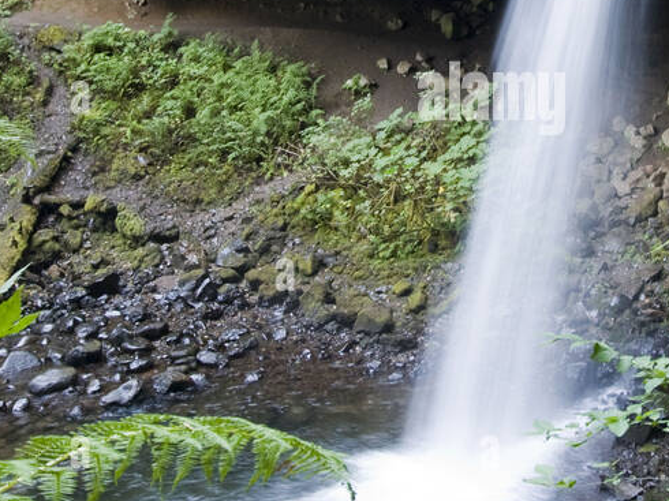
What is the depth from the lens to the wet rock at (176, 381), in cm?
754.7
